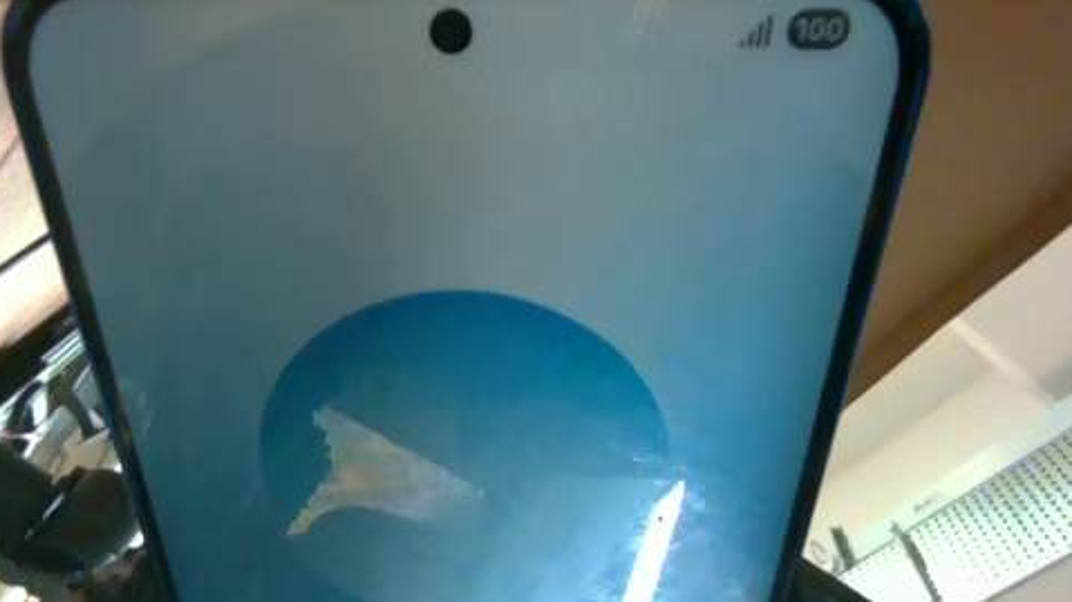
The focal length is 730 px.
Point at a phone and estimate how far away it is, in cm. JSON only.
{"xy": [468, 198], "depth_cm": 6.6}
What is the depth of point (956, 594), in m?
2.21
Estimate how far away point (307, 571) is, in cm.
8.6
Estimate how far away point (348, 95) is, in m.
0.06
